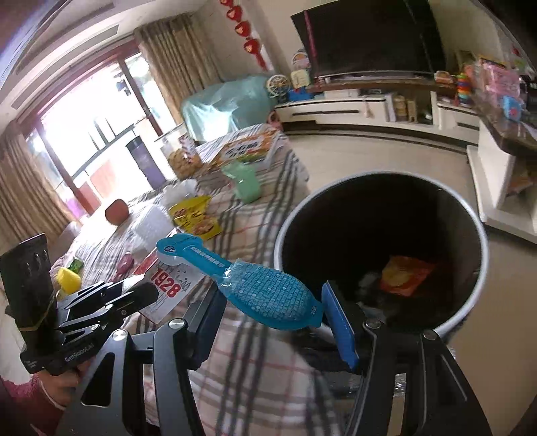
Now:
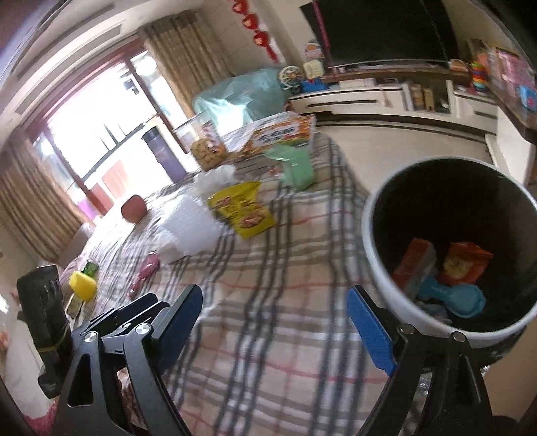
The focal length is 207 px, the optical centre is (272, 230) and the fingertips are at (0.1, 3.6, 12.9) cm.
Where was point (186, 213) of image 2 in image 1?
[153, 220]
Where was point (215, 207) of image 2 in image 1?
[174, 216]
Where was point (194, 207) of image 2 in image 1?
[160, 215]
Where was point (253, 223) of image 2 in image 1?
[204, 231]
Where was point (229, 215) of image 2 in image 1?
[181, 224]
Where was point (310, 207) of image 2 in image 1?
[249, 218]
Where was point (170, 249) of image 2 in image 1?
[141, 250]
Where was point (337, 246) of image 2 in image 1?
[259, 253]
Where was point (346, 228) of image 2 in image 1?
[269, 238]
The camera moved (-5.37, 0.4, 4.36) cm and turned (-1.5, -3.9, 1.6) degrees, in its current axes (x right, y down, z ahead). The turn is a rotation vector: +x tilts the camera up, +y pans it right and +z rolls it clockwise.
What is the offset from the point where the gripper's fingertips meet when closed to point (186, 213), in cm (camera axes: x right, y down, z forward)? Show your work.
Match in image 1: (153, 220)
Lens distortion: too large to triangulate
Depth ≈ 24.2 cm
Right of the camera ≈ -10.7 cm
Down from the camera ≈ -2.2 cm
From the fingertips = (right, down, depth) - fingertips = (-10.7, -2.2, 24.2) - (0.1, 3.6, 12.9) = (-10.8, -5.8, 11.3) cm
Would the fingertips close on that exact spot? no
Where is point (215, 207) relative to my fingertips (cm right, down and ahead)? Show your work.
Match in image 1: (174, 216)
Lens distortion: too large to triangulate
Depth ≈ 21.9 cm
Right of the camera ≈ -6.2 cm
Down from the camera ≈ -2.5 cm
From the fingertips = (right, down, depth) - fingertips = (-6.2, -2.5, 21.9) - (0.1, 3.6, 12.9) = (-6.3, -6.1, 9.0) cm
Would the fingertips close on that exact spot? no
